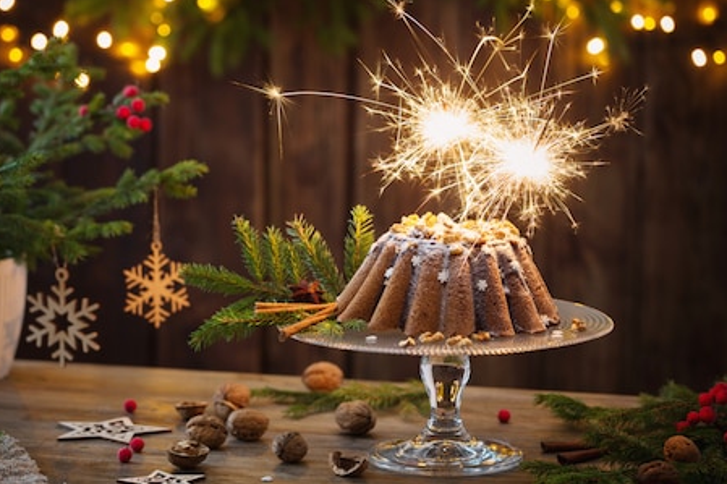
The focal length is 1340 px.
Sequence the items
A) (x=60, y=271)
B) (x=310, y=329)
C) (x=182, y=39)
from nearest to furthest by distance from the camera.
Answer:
(x=310, y=329) → (x=60, y=271) → (x=182, y=39)

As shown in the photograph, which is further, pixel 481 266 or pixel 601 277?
pixel 601 277

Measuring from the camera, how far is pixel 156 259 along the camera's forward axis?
2.24 meters

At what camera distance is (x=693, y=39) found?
2.50m

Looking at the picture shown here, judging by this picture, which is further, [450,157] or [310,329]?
[450,157]

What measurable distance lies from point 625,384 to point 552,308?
2.81 feet

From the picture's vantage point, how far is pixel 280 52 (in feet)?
8.61

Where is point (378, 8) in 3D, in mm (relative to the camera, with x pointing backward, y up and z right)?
(-2566, 446, 28)

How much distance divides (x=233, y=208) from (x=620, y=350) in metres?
0.81

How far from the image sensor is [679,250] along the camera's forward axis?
101 inches

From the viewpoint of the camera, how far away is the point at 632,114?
8.32 ft

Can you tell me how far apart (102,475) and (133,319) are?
3.57 ft

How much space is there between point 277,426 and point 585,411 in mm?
456

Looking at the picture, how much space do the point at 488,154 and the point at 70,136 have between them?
762mm

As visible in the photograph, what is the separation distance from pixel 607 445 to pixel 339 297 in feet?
1.36

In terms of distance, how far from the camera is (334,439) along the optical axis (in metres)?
1.91

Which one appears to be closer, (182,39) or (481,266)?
(481,266)

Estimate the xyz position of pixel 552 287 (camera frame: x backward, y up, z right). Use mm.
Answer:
(-2603, -87, 366)

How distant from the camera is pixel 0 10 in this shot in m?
2.71

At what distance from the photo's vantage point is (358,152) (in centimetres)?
263

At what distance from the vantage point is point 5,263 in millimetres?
2216

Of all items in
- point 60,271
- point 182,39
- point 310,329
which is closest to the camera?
point 310,329

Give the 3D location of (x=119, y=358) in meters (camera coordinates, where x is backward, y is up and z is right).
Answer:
(-2.79, -0.24, -0.51)
